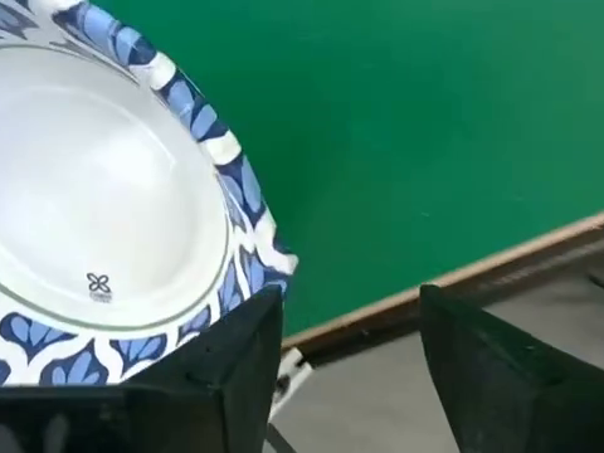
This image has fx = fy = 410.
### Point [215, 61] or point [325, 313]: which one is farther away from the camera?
Point [325, 313]

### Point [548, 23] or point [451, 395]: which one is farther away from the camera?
Point [548, 23]

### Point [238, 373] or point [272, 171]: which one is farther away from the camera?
Point [272, 171]

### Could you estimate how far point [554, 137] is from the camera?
16.0 cm

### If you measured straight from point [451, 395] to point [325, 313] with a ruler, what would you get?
13.5 cm

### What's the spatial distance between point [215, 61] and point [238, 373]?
13.0 cm

